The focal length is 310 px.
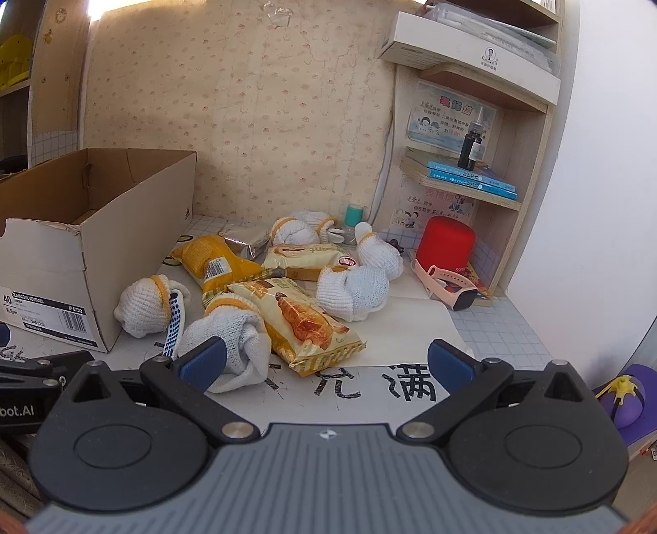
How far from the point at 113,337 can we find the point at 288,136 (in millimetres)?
372

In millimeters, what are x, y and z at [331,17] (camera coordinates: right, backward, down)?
(3, -346, -378)

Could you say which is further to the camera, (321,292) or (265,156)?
(265,156)

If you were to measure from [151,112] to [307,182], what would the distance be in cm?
30.4

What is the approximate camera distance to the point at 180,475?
39 millimetres

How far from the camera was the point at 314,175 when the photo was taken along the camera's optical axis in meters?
0.48

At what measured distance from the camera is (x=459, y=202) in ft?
1.56

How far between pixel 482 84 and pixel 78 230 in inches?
16.97

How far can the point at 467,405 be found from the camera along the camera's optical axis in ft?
0.21

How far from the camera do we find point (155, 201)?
300 millimetres

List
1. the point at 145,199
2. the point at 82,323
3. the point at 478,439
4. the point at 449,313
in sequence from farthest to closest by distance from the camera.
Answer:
the point at 449,313, the point at 145,199, the point at 82,323, the point at 478,439

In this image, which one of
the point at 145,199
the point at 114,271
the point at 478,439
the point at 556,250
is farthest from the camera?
the point at 556,250

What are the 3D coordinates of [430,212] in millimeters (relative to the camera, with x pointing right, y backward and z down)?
(167, -486, -94)

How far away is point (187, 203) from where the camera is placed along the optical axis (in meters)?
0.43

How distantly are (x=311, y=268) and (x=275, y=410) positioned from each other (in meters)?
0.18

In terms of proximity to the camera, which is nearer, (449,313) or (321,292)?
(321,292)

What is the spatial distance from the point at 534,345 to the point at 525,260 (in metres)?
0.18

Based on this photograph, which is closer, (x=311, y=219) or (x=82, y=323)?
(x=82, y=323)

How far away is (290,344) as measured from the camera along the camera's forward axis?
0.25 meters

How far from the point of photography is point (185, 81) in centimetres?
38.7

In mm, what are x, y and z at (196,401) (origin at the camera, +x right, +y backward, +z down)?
(-32, -63, 32)

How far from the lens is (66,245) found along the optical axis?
0.16 m

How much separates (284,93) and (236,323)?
0.37 metres
